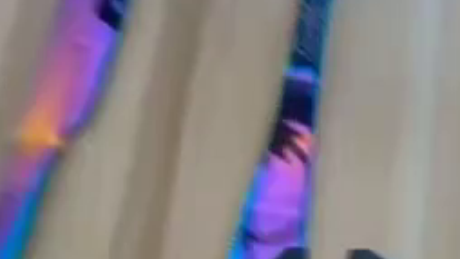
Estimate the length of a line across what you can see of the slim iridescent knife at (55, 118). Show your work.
Physical size: about 1.8 cm
Opposite edges: (28, 109), (81, 127)
Size in the image = sqrt((81 - 28)^2 + (127 - 109)^2) = 56 px
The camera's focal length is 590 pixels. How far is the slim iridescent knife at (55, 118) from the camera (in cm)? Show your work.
Distance from the camera = focal length * physical size / size in the image = 590 * 1.8 / 56 = 19.0 cm
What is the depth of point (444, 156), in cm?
18.3
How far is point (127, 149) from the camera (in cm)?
17.8
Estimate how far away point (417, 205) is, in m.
0.178
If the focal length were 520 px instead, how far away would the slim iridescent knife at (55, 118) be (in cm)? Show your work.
Distance from the camera = focal length * physical size / size in the image = 520 * 1.8 / 56 = 16.7 cm
